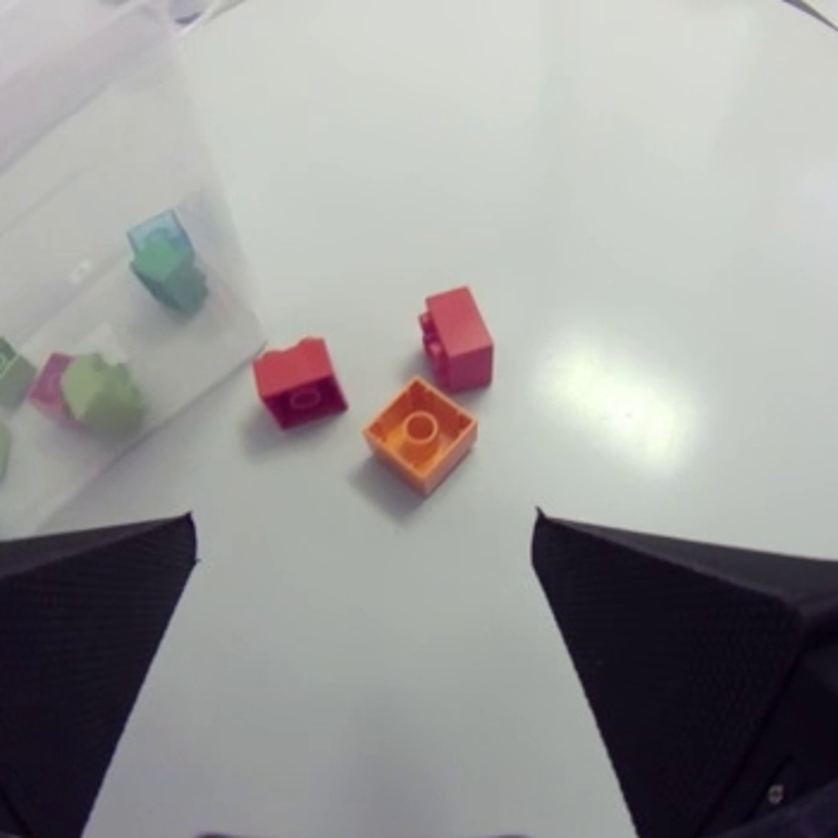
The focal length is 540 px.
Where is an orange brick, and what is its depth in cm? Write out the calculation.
Position in the image: (419, 433)
Opposite edges: (390, 402), (454, 466)
Size in the image = √((454 - 390)² + (466 - 402)²) = 91 px
Actual size ≈ 3.6 cm
Depth = focal length · actual size / size in the image = 540 · 3.6 / 91 = 21.4 cm
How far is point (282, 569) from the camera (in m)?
0.21
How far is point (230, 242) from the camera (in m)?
0.20
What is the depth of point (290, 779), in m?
0.17
